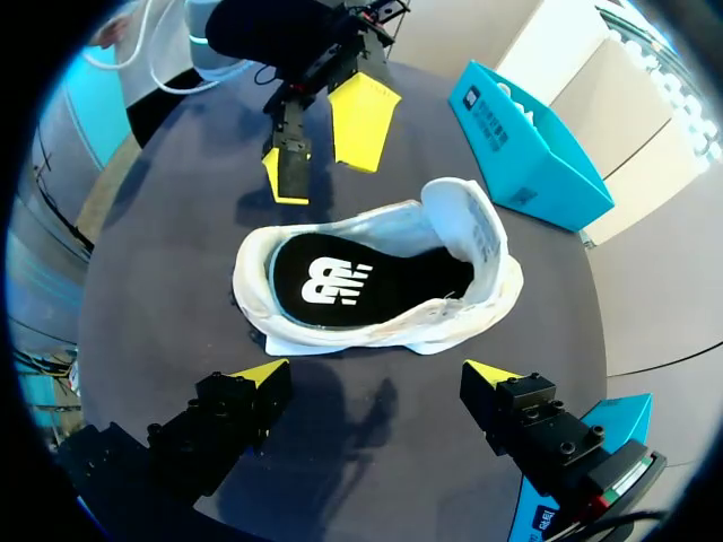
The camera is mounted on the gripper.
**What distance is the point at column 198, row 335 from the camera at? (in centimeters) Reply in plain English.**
The camera is separated from the point at column 198, row 335 by 18.2 centimeters.

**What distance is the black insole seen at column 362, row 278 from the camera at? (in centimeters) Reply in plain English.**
The camera is separated from the black insole seen at column 362, row 278 by 16.9 centimeters.

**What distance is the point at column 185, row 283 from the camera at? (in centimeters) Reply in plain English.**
The camera is separated from the point at column 185, row 283 by 19.3 centimeters.

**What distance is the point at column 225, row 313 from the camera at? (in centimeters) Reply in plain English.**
The camera is separated from the point at column 225, row 313 by 19.8 centimeters.

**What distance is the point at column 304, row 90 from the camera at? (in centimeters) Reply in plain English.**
The camera is separated from the point at column 304, row 90 by 12.4 centimeters.

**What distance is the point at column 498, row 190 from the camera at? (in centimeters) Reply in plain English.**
The camera is separated from the point at column 498, row 190 by 33.9 centimeters.

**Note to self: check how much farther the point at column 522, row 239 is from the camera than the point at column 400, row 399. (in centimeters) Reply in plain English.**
The depth offset of the point at column 522, row 239 relative to the point at column 400, row 399 is 12.9 centimeters.

